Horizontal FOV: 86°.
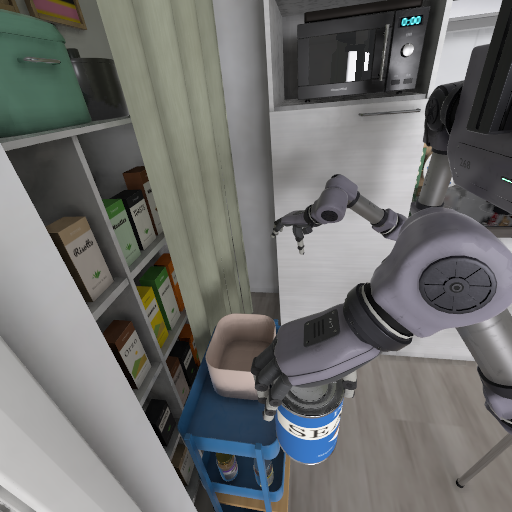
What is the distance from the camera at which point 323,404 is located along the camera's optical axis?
322 mm

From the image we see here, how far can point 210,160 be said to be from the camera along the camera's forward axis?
1.127 m

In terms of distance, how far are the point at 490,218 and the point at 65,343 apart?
1587 millimetres

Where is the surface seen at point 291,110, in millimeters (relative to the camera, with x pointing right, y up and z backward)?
(138, 566, -1071)

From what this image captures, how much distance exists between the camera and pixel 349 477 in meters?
1.219

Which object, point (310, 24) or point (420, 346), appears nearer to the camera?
point (310, 24)

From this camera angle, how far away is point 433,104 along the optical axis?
2.077ft

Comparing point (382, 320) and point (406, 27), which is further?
point (406, 27)

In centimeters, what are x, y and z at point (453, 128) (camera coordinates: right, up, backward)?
(41.7, 26.9, -58.1)

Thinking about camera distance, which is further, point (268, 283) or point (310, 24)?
point (268, 283)

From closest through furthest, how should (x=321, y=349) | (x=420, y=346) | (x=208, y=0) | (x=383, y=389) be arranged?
(x=321, y=349)
(x=208, y=0)
(x=383, y=389)
(x=420, y=346)

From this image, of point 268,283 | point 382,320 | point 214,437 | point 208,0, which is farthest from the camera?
point 268,283

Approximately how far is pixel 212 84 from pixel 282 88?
460mm

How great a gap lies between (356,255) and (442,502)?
1068 mm

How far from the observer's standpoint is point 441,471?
47.59 inches

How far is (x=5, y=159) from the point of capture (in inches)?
8.00

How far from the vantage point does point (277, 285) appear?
230.8 cm

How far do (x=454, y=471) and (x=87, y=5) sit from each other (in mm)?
2377

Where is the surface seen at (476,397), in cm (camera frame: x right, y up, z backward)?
(117.4, -75.4, -146.5)

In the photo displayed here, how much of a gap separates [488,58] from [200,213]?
0.832 meters

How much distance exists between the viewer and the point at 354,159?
1127 millimetres

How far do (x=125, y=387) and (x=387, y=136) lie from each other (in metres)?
1.168

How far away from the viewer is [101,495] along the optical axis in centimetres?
28.2
